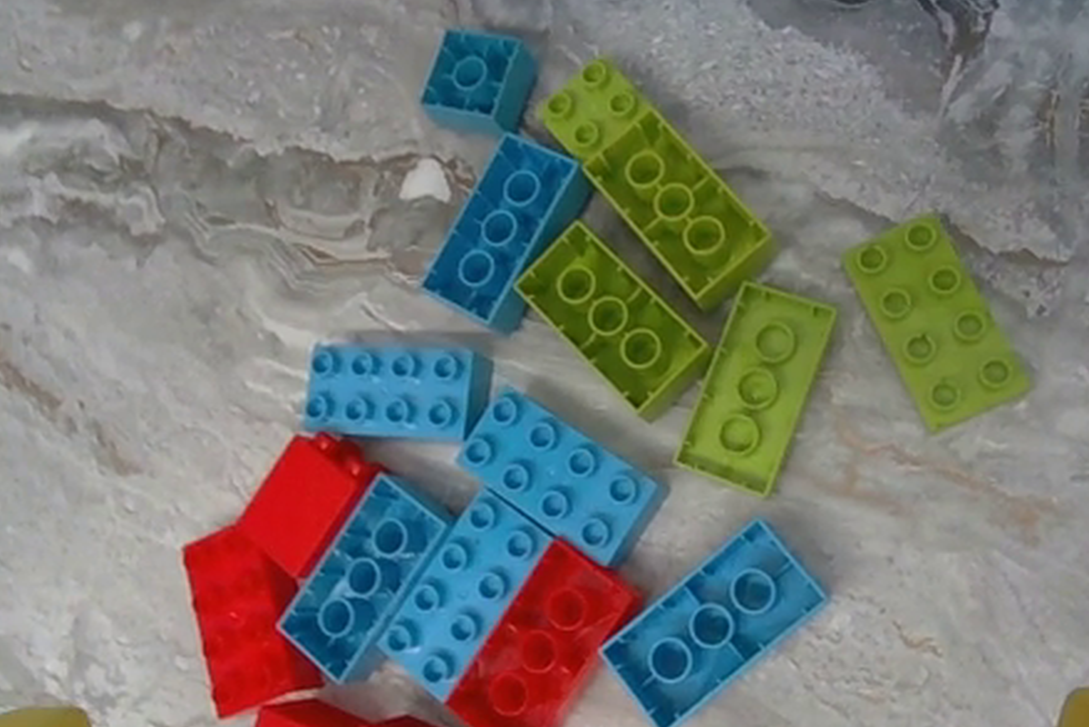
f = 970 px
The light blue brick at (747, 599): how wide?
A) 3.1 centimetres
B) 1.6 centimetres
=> A
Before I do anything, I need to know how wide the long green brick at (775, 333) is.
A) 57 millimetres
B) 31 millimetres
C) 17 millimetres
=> B
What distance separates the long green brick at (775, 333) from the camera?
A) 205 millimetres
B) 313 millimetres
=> B
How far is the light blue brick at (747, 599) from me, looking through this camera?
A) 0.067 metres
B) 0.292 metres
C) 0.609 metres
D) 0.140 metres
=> B
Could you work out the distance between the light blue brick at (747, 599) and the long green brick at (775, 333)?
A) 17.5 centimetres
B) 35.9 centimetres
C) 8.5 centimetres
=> C
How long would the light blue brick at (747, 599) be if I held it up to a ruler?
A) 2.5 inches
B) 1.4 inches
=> A
